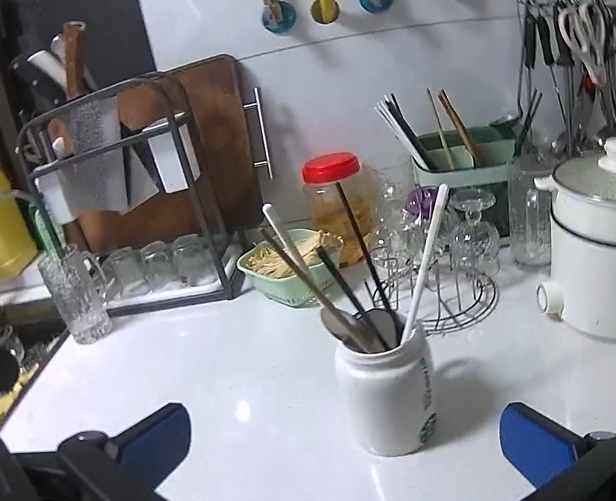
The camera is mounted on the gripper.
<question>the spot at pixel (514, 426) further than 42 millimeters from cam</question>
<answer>yes</answer>
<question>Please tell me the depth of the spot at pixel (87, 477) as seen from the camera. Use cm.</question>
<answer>I'd say 6.7 centimeters.</answer>
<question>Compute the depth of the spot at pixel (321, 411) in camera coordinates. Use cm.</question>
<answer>It's 49.9 centimeters away.</answer>
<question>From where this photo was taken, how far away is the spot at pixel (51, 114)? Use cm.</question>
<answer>I'd say 65.1 centimeters.</answer>
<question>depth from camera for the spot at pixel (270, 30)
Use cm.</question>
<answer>The camera is 72.3 centimeters from the spot at pixel (270, 30).</answer>
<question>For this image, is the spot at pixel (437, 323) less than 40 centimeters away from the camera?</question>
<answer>no</answer>
